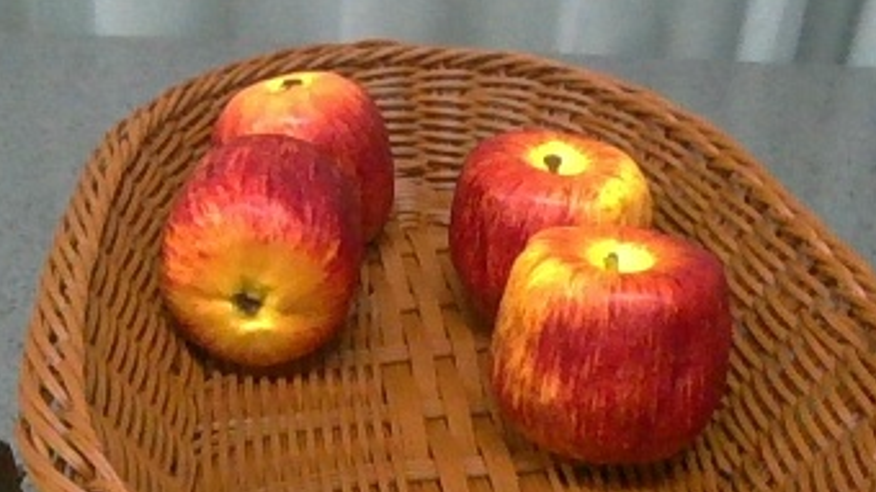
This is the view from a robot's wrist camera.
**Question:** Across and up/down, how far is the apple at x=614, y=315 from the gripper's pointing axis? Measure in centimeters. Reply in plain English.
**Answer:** The in-plane displacement from the gripper axis to the apple at x=614, y=315 amounts to 6.3 centimeters to the right and 8.4 centimeters down.

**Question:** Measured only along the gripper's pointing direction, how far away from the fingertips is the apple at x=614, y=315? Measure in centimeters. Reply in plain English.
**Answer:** The approach-axis offset between the TCP and the apple at x=614, y=315 is 14.7 centimeters.

